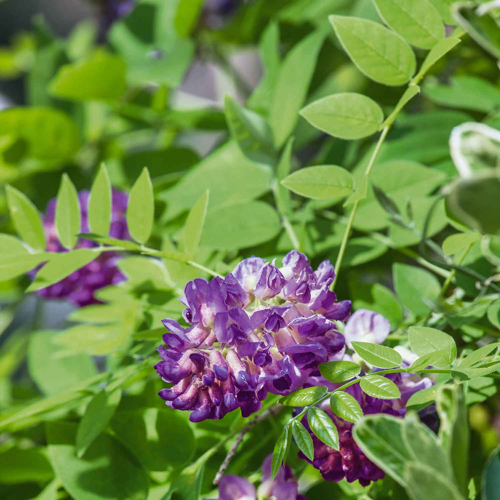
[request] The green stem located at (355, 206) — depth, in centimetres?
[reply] 36.9 centimetres
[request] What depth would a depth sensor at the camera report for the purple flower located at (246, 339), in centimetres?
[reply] 33.3 centimetres
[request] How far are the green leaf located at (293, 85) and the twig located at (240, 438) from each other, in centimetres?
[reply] 21.4 centimetres
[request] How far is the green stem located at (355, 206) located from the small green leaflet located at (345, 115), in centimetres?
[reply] 4.3 centimetres
